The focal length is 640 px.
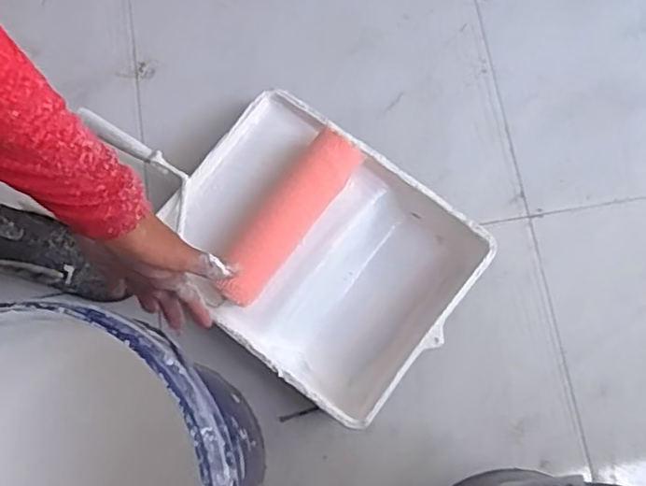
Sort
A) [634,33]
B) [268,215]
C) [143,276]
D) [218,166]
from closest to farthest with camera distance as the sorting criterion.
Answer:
[143,276]
[268,215]
[218,166]
[634,33]

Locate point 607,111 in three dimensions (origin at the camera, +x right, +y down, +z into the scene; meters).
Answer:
(0.391, -0.180, 0.885)

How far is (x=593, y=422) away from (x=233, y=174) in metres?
0.54

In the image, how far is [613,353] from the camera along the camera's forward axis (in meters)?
0.81

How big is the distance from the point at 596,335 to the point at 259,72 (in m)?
0.58

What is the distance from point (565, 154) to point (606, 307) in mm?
211

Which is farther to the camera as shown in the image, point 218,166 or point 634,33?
point 634,33

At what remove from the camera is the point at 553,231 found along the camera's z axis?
2.780 ft

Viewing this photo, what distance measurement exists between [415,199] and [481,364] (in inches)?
8.97

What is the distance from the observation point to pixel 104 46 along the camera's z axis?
964 millimetres

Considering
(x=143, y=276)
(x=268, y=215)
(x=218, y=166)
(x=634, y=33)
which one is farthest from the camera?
(x=634, y=33)

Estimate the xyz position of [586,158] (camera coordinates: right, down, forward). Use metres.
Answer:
(0.355, -0.114, 0.867)

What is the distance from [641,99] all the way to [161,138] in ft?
2.21

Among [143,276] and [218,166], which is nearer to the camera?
[143,276]

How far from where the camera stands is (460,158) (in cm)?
87.9

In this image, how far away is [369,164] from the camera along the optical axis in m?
0.80

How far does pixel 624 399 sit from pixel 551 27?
0.52 m

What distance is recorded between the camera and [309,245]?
79.2 centimetres

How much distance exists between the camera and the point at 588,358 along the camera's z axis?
81.0cm

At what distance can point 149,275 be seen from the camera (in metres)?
0.54

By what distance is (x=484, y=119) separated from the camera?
896 mm

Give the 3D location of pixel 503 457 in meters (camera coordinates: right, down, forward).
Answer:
(0.218, 0.259, 0.779)

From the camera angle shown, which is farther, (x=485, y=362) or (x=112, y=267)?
(x=485, y=362)
